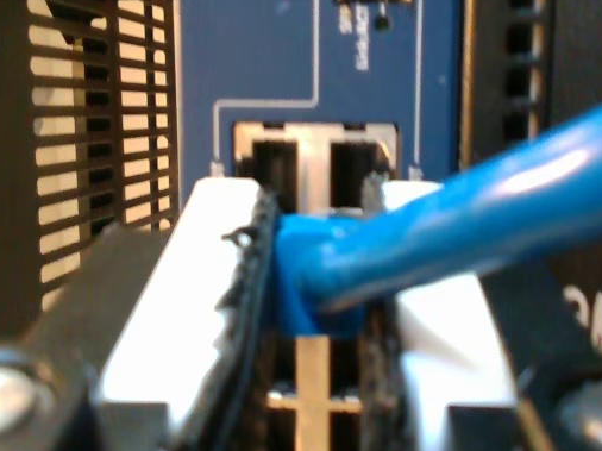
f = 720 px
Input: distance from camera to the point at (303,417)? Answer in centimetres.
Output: Around 11.7 cm
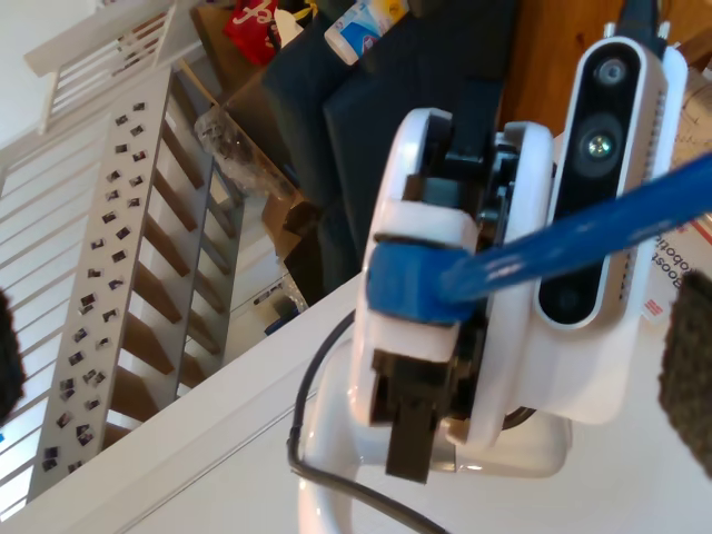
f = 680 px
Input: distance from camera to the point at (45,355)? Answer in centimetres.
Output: Around 397.8 cm
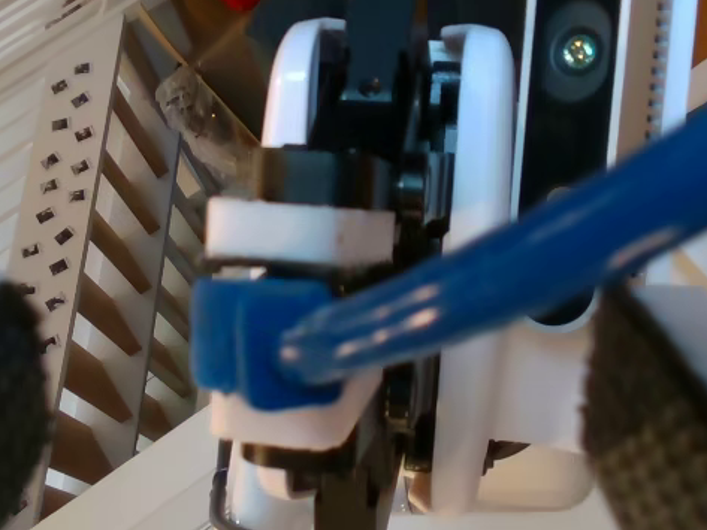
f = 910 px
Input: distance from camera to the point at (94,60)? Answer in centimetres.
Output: Around 425.4 cm
